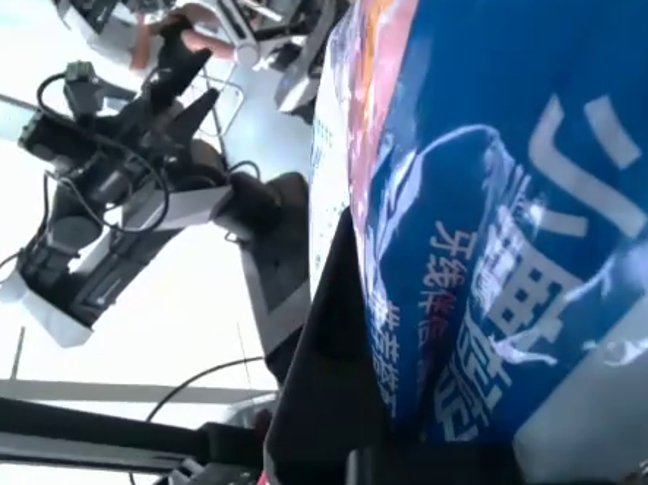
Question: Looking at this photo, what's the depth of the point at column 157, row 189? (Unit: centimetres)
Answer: 60.6 centimetres

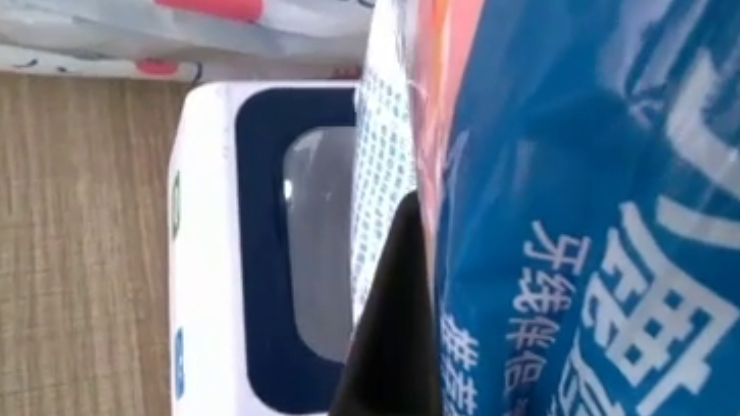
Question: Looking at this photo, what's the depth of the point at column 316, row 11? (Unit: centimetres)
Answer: 21.3 centimetres

